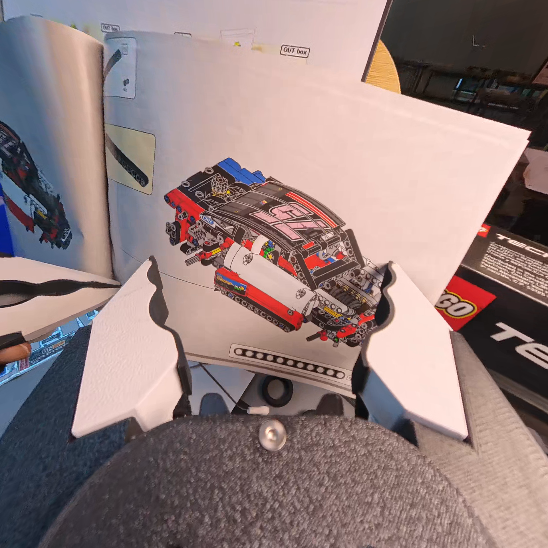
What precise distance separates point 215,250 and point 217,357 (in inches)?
3.27

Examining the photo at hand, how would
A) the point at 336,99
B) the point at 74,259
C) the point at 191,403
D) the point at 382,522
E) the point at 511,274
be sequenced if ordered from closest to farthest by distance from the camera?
1. the point at 382,522
2. the point at 336,99
3. the point at 511,274
4. the point at 74,259
5. the point at 191,403

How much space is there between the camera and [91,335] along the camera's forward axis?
0.077 meters

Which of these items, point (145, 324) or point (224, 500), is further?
point (145, 324)

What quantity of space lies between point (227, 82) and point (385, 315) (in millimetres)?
138

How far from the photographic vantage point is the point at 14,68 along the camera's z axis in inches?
6.10

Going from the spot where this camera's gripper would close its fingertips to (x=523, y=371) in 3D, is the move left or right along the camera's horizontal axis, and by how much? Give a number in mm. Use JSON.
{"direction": "right", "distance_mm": 155}

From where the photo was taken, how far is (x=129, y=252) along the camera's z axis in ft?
0.572

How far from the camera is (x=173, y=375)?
0.066 meters

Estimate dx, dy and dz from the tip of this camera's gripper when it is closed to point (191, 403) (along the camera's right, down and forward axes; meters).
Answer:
(-0.110, 0.187, 0.155)

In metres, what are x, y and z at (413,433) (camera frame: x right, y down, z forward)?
(0.033, 0.038, 0.054)

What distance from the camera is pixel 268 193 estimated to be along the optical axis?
130mm

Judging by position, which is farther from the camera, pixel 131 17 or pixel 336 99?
pixel 131 17

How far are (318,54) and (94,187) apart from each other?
17.0cm

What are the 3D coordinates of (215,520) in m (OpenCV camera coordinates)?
(-0.010, 0.042, 0.039)

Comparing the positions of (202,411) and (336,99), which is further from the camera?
(336,99)

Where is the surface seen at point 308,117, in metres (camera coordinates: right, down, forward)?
(0.017, -0.078, 0.115)

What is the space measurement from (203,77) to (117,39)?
6.2 centimetres

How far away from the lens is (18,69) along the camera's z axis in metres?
0.152

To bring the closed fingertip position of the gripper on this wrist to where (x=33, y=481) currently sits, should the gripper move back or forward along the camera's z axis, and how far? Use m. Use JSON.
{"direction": "back", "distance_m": 0.107}

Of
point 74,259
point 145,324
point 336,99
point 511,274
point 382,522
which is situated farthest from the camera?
point 74,259

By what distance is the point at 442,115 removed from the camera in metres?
0.105

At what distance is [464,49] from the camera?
7.307 feet

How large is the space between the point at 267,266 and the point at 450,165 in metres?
0.106

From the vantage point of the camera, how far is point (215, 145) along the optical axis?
0.130 metres

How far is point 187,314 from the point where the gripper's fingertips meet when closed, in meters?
0.079
